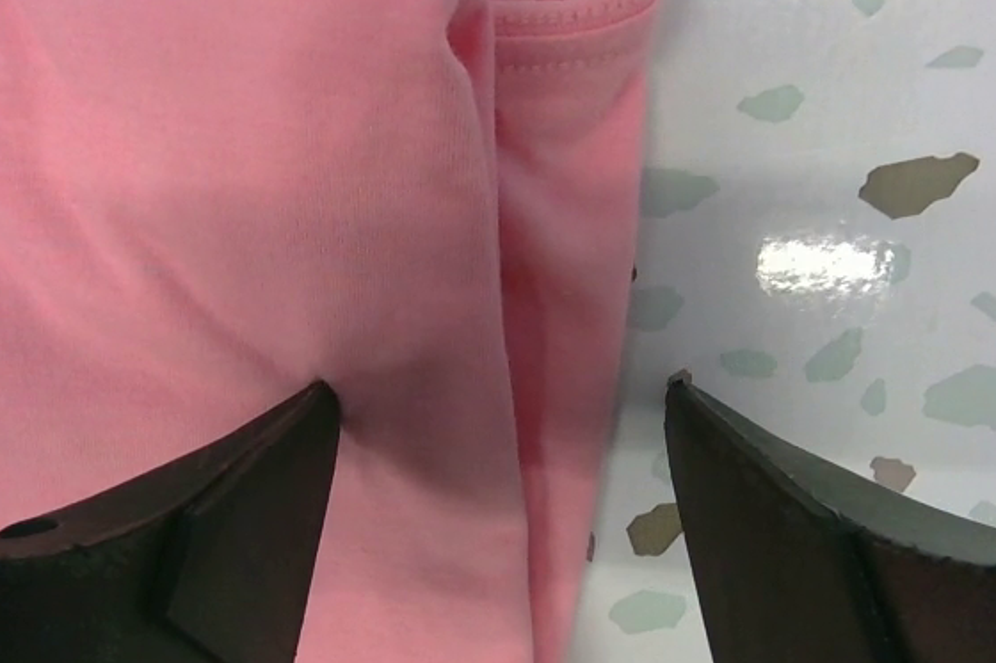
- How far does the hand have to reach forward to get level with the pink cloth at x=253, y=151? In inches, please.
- 0.7 in.
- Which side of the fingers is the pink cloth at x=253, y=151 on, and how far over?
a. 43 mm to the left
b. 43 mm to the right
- a
